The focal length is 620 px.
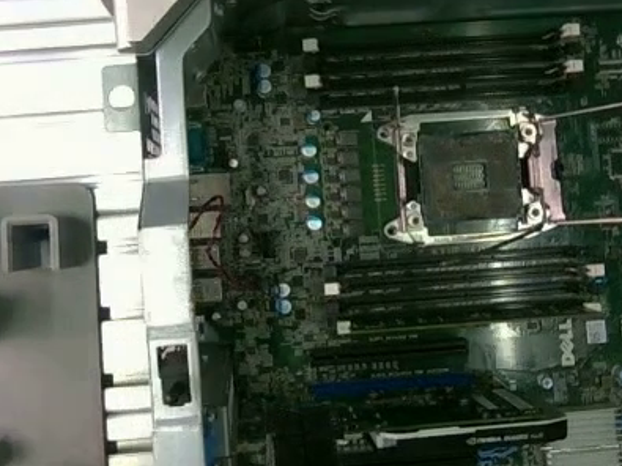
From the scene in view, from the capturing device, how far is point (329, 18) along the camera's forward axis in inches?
13.62

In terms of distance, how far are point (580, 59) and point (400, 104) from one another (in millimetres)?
106

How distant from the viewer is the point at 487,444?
0.299 meters

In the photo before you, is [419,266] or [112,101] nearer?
[112,101]

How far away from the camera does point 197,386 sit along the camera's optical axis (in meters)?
0.206

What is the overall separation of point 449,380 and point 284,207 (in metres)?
0.134

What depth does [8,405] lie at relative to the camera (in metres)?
0.356

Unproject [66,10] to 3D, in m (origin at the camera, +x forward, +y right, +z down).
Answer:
(0.361, -0.148, -0.135)

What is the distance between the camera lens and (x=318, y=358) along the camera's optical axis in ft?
1.161

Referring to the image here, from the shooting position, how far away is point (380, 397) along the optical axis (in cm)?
34.1

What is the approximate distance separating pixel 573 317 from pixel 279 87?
0.216 metres

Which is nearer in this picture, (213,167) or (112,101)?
(112,101)

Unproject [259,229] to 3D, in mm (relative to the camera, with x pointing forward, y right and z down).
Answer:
(356, -30, -2)

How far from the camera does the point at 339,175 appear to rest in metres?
0.359

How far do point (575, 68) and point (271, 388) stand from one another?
248 millimetres

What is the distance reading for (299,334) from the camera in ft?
1.179

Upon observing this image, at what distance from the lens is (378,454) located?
0.356 meters

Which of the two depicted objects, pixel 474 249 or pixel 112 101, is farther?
pixel 474 249

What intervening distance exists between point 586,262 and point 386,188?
0.119m

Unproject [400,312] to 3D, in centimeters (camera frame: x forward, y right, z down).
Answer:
(36.2, 5.0, 4.5)

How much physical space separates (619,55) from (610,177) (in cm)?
7.2
